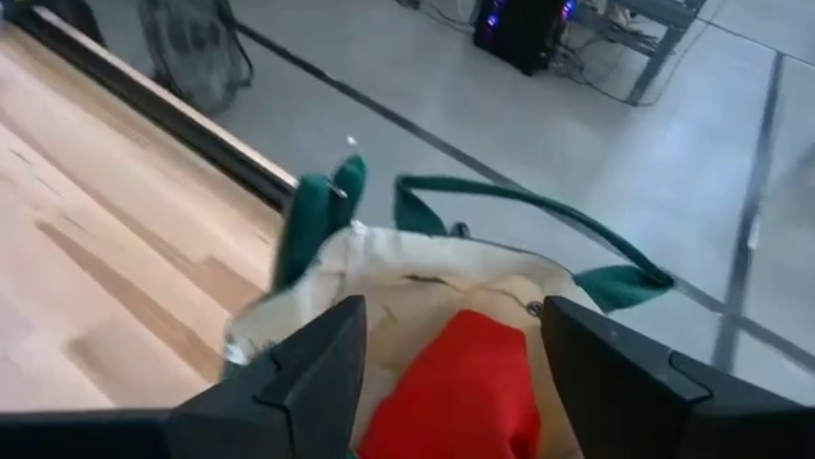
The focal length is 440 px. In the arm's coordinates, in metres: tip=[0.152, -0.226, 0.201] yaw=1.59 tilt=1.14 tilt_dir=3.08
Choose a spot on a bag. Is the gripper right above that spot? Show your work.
Bag: pixel (422, 274)
Spot straight below the gripper: (401, 456)
Offset right in the picture ≈ 0.005 m
Offset up in the picture ≈ 0.080 m
Picture right, in the arm's axes = (cos(yaw), sin(yaw)) = (cos(1.59), sin(1.59)) = (-0.019, 1.000)
Picture up, in the arm's axes = (-sin(yaw), cos(yaw)) = (-1.000, -0.019)
Move = offset right × picture right + offset up × picture up = 0.005 × (-0.019, 1.000) + 0.080 × (-1.000, -0.019) = (-0.080, 0.003) m
New position = tip + move = (0.152, -0.226) + (-0.080, 0.003) = (0.072, -0.223) m
Length of the move = √((-0.080)² + 0.003²) = 0.080 m
Lined up (within 0.02 m)? 0.080 ≥ 0.02, so no
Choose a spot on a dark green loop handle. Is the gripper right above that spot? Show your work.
Dark green loop handle: pixel (622, 285)
Spot straight below the gripper: (401, 456)
Offset right in the picture ≈ 0.105 m
Offset up in the picture ≈ 0.075 m
Picture right, in the arm's axes = (cos(yaw), sin(yaw)) = (cos(1.59), sin(1.59)) = (-0.019, 1.000)
Picture up, in the arm's axes = (-sin(yaw), cos(yaw)) = (-1.000, -0.019)
Move = offset right × picture right + offset up × picture up = 0.105 × (-0.019, 1.000) + 0.075 × (-1.000, -0.019) = (-0.077, 0.104) m
New position = tip + move = (0.152, -0.226) + (-0.077, 0.104) = (0.075, -0.122) m
Length of the move = √((-0.077)² + 0.104²) = 0.129 m
Lined up (within 0.02 m)? 0.129 ≥ 0.02, so no
